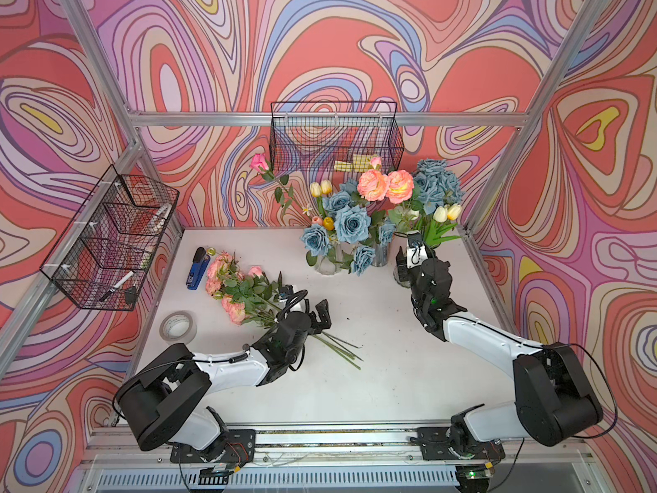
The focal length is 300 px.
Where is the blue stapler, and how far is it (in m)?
(201, 259), 1.082 m
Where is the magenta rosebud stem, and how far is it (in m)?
(259, 161), 0.834 m
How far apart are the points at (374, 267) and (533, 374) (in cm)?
69.2
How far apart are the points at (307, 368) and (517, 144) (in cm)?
95.3
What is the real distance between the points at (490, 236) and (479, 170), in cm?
25.1
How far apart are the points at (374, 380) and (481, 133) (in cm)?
83.6
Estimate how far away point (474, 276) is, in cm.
109.0
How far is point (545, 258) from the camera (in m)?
0.876
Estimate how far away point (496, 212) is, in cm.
110.4
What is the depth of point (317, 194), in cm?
91.9
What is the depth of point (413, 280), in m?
0.747
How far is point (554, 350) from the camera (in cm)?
46.5
